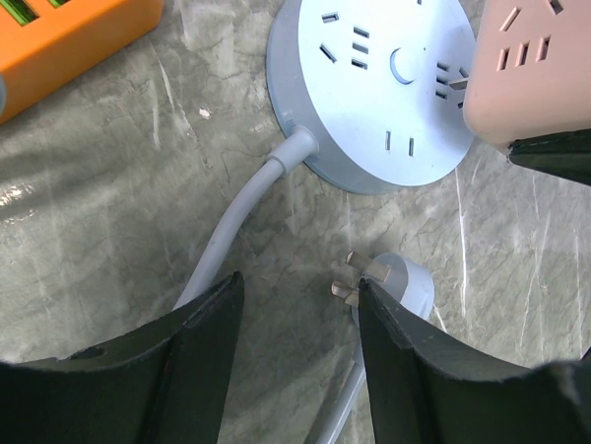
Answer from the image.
camera range to the round pale-blue socket hub located at <379, 84> = 15.3 centimeters
closer_to_gripper the orange power strip located at <69, 30> vs the white plug located at <396, 282> = the white plug
the round pale-blue socket hub located at <379, 84> sideways correction = right by 3.1 centimeters
